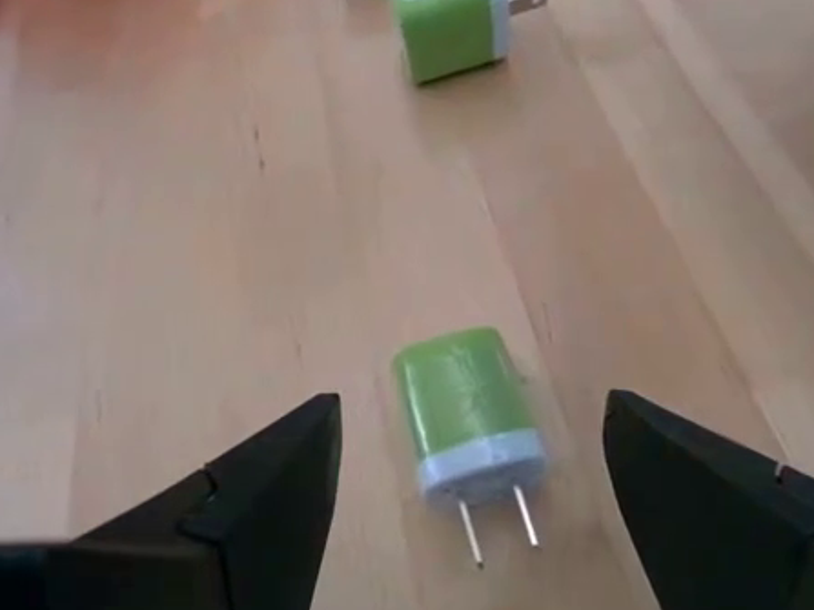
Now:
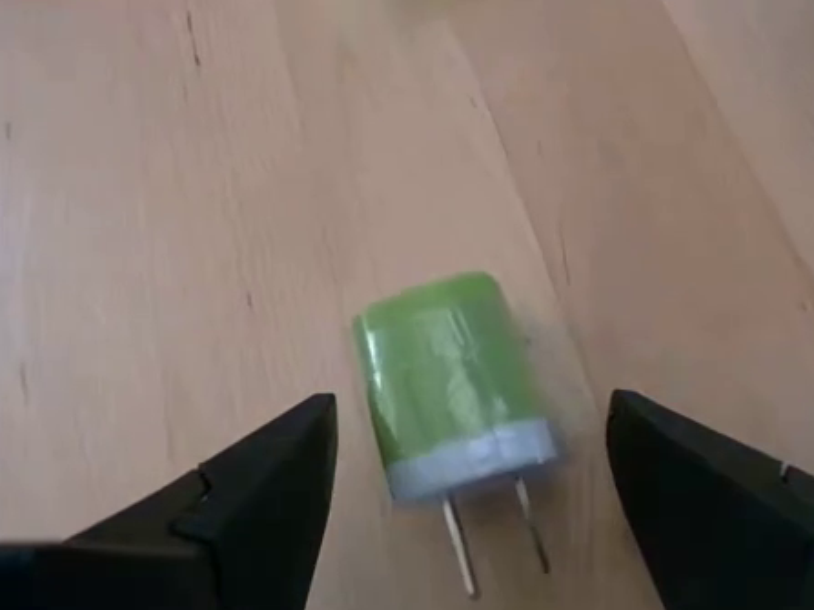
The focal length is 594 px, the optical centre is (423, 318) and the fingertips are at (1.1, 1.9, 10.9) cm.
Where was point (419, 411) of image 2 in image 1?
[437, 424]
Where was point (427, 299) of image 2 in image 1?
[446, 345]
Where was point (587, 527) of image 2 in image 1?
[567, 527]
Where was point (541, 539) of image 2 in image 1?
[534, 527]
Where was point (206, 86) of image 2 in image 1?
[268, 184]
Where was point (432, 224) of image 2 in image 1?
[444, 299]
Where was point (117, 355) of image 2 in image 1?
[183, 388]
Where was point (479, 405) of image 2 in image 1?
[486, 418]
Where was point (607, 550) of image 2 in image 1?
[583, 544]
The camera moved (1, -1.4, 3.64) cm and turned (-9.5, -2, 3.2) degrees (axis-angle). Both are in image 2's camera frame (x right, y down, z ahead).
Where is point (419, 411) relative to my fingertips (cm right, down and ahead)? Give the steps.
Match in image 1: (437, 424)
Lens distortion: small
Without the rotation = (437, 424) rotated by (9.5, 2, -3.2) degrees = (461, 323)
Disparity in y = 323 − 411 = -88 px
Pixels from centre = 323 − 318 = 5 px
Depth = (focal length × move down − pixels from centre × move ahead) ÷ disparity = (594 × (-1.4) − 5 × 3.64) ÷ (-88) = (-831.6 − 18.2) ÷ (-88) = -849.8 ÷ (-88) = 9.7 cm
Right of the camera = (x − centre x) × depth ÷ focal length = (419 − 423) × 9.7 ÷ 594 = -0.1 cm
Down from the camera = (y − centre y) × depth ÷ focal length = (411 − 318) × 9.7 ÷ 594 = 1.5 cm
From the fingertips = (right, down, depth) − fingertips = (-0.1, 1.5, 9.7) − (1.1, 1.9, 10.9) = (-1.2, -0.4, -1.2) cm
Is that point where the fingertips would close? yes
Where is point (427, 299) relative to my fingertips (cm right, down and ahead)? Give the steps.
Match in image 1: (446, 345)
Lens distortion: small
Without the rotation = (446, 345) rotated by (9.5, 2, -3.2) degrees = (466, 244)
Disparity in y = 244 − 299 = -55 px
Pixels from centre = 244 − 318 = -74 px
Depth = (focal length × move down − pixels from centre × move ahead) ÷ disparity = (594 × (-1.4) − (-74) × 3.64) ÷ (-55) = (-831.6 − (-269.36)) ÷ (-55) = -562.24 ÷ (-55) = 10.2 cm
Right of the camera = (x − centre x) × depth ÷ focal length = (427 − 423) × 10.2 ÷ 594 = 0.1 cm
Down from the camera = (y − centre y) × depth ÷ focal length = (299 − 318) × 10.2 ÷ 594 = -0.3 cm
From the fingertips = (right, down, depth) − fingertips = (0.1, -0.3, 10.2) − (1.1, 1.9, 10.9) = (-1.0, -2.2, -0.7) cm
Is that point where the fingertips would close? no
